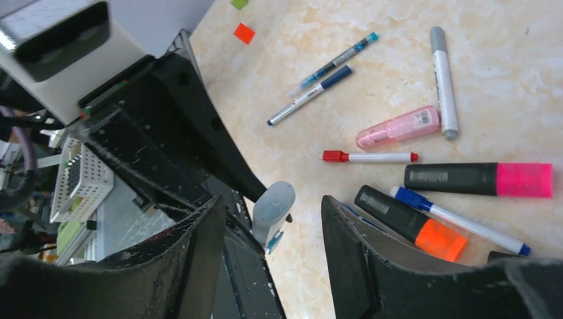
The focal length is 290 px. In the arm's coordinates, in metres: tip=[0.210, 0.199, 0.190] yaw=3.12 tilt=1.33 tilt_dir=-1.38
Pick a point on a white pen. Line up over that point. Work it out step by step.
White pen: at (444, 90)
Spot straight below the gripper: (392, 236)
Offset right in the picture ≈ 0.073 m
Offset up in the picture ≈ 0.129 m
Picture right, in the arm's axes = (cos(yaw), sin(yaw)) = (cos(3.12), sin(3.12)) = (-1.000, 0.022)
Picture up, in the arm's axes = (-sin(yaw), cos(yaw)) = (-0.022, -1.000)
Move = offset right × picture right + offset up × picture up = 0.073 × (-1.000, 0.022) + 0.129 × (-0.022, -1.000) = (-0.076, -0.127) m
New position = tip + move = (0.210, 0.199) + (-0.076, -0.127) = (0.134, 0.072) m
Distance to move = √((-0.076)² + (-0.127)²) = 0.148 m
Lined up before moving (within 0.02 m)? 0.148 ≥ 0.02, so no
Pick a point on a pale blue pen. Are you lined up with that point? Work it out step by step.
Pale blue pen: at (360, 46)
Spot straight below the gripper: (392, 236)
Offset right in the picture ≈ -0.002 m
Offset up in the picture ≈ 0.229 m
Picture right, in the arm's axes = (cos(yaw), sin(yaw)) = (cos(3.12), sin(3.12)) = (-1.000, 0.022)
Picture up, in the arm's axes = (-sin(yaw), cos(yaw)) = (-0.022, -1.000)
Move = offset right × picture right + offset up × picture up = -0.002 × (-1.000, 0.022) + 0.229 × (-0.022, -1.000) = (-0.003, -0.229) m
New position = tip + move = (0.210, 0.199) + (-0.003, -0.229) = (0.207, -0.030) m
Distance to move = √((-0.003)² + (-0.229)²) = 0.229 m
Lined up (within 0.02 m)? 0.229 ≥ 0.02, so no
